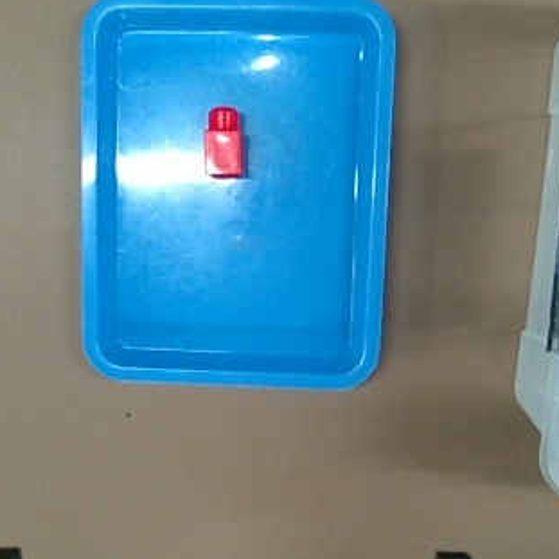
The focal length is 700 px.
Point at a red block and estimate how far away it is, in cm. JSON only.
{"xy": [225, 142], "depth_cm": 58.4}
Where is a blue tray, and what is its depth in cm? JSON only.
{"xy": [101, 196], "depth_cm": 61.0}
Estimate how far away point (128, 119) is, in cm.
61.7
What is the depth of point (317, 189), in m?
0.62
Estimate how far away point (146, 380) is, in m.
0.63
